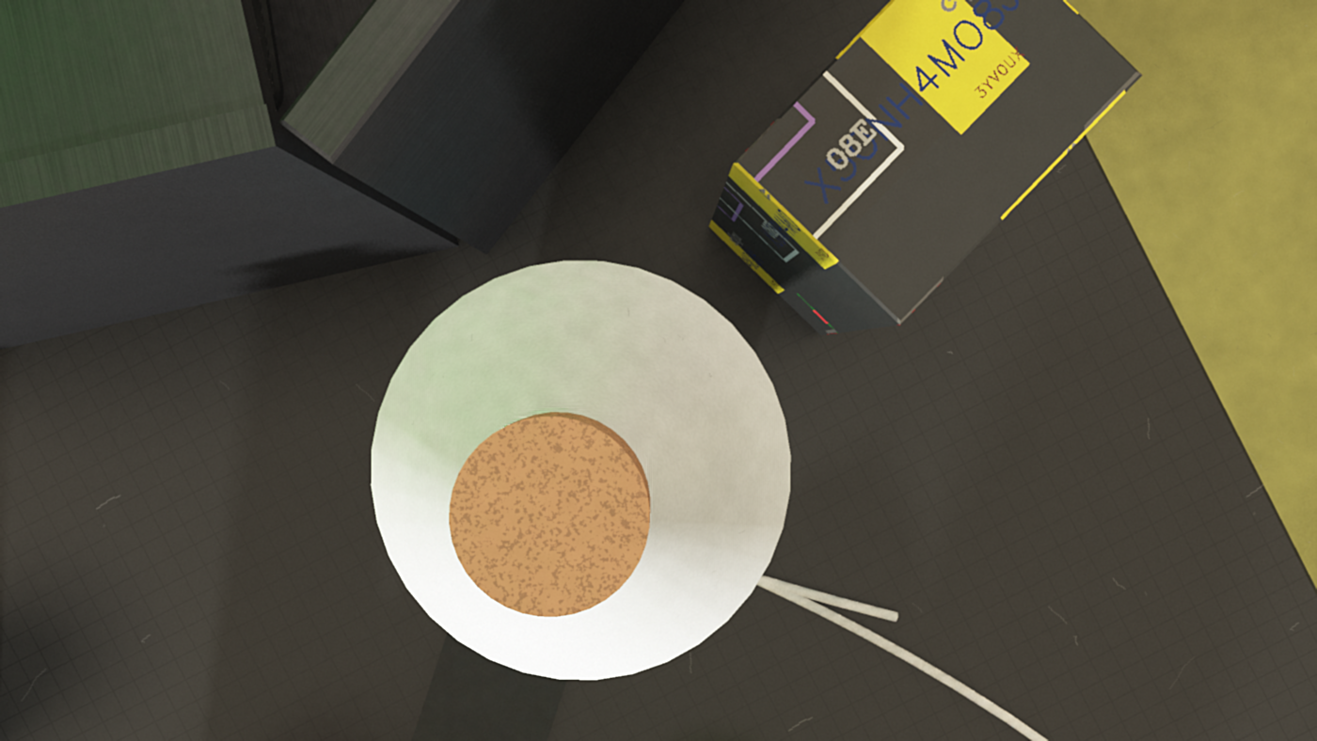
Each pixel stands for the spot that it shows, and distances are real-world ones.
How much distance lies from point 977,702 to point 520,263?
24.6 cm

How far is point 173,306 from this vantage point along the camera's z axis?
0.489 meters

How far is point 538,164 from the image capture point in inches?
18.31

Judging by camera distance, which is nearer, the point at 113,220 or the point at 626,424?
the point at 626,424

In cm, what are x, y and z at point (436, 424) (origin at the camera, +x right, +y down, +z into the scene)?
(-4.1, 1.0, 24.0)

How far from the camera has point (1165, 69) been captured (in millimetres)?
1377

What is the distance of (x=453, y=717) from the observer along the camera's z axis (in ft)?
1.648

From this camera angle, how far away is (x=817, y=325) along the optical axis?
0.485m

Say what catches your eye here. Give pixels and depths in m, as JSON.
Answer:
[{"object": "bottle", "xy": [580, 469], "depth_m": 0.193}]

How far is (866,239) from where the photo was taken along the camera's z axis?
1.105 feet

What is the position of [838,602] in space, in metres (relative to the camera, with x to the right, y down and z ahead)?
(0.070, 0.090, 0.501)

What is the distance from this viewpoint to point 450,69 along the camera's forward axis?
29.0 cm

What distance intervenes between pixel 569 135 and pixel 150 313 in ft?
0.574

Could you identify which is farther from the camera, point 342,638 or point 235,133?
point 342,638

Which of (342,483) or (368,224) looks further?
(342,483)

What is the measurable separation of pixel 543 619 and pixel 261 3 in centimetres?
33.6

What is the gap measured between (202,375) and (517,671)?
16.8 cm

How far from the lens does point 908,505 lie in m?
0.504
